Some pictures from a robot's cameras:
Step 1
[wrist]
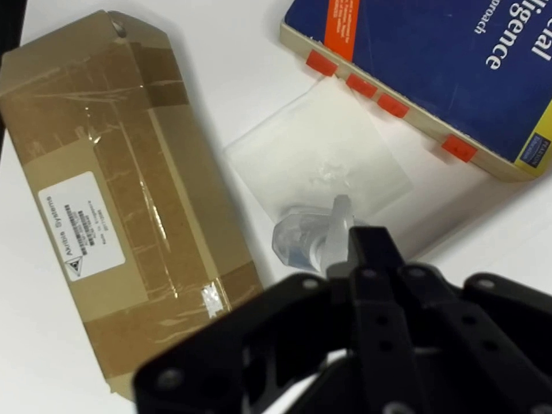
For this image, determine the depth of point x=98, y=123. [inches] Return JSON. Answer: {"answer_in": 12.8}
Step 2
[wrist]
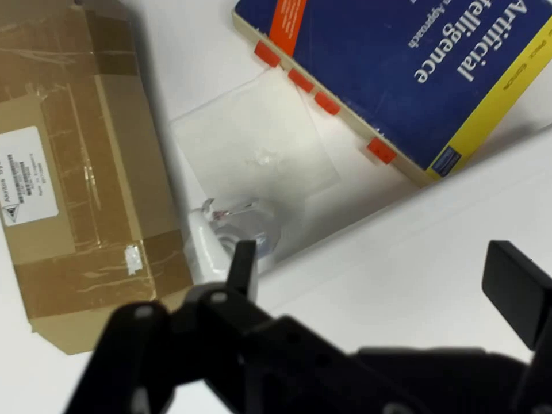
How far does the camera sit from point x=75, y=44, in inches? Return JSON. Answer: {"answer_in": 13.5}
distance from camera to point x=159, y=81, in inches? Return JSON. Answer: {"answer_in": 15.9}
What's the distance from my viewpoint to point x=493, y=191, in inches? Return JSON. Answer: {"answer_in": 11.4}
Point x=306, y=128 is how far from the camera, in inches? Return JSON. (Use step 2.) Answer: {"answer_in": 16.1}
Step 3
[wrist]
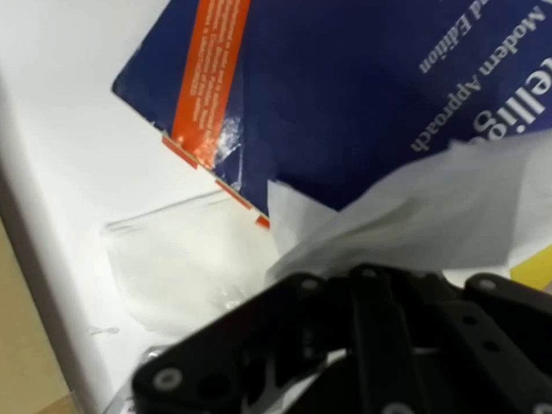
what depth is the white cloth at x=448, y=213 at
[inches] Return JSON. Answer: {"answer_in": 5.6}
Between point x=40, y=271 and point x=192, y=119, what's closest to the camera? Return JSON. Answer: {"answer": "point x=192, y=119"}
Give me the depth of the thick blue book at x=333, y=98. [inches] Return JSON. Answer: {"answer_in": 8.3}
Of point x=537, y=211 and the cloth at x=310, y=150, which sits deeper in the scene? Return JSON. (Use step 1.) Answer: {"answer": "cloth at x=310, y=150"}
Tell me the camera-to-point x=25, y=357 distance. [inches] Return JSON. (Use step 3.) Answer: {"answer_in": 10.1}
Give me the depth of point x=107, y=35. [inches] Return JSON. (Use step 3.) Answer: {"answer_in": 9.8}
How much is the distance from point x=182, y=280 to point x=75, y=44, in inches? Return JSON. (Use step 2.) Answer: {"answer_in": 8.4}
